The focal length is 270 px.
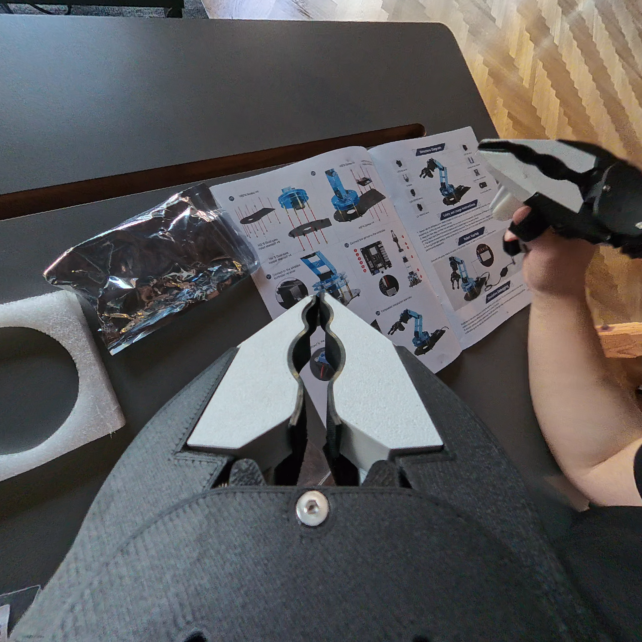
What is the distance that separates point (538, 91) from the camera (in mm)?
2478

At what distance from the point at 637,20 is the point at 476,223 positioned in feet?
21.051

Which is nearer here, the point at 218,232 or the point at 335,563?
the point at 335,563

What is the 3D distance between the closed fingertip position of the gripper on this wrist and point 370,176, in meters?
0.246

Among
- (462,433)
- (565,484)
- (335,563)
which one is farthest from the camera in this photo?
(565,484)

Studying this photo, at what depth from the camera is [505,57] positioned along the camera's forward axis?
2.380 metres

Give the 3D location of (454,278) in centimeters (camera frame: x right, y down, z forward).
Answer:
(17.8, -5.7, 36.0)

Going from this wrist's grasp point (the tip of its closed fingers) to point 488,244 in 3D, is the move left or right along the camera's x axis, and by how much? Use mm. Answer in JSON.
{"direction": "right", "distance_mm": 247}

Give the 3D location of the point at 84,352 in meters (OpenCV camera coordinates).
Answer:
(-0.182, 0.025, 0.207)

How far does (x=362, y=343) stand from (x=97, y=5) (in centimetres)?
129.3

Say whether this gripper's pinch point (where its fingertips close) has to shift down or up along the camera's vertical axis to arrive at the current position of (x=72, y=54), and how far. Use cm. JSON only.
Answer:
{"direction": "up", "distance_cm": 23.1}

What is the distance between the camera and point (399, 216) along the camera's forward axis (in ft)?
1.144

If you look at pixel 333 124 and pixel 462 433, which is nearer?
pixel 462 433

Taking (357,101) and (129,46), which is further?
(357,101)

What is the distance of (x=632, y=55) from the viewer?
335.8 centimetres

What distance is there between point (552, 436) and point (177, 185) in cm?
54.5

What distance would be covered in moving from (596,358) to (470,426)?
1.280ft

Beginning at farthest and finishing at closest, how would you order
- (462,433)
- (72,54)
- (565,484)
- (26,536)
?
(565,484), (72,54), (26,536), (462,433)

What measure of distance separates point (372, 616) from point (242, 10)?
7.783 ft

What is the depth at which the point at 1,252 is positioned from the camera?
20.9cm

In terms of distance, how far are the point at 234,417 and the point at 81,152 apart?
30.7 centimetres

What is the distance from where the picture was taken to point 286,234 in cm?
29.1

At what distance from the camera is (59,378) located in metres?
0.210

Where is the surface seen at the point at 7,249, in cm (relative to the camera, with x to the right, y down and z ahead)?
(-24.5, -5.6, 21.1)

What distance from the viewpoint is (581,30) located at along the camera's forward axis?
2.970 meters

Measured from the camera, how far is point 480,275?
0.381 m

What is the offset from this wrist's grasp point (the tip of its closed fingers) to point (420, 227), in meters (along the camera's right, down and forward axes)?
(0.132, -0.108, 0.201)
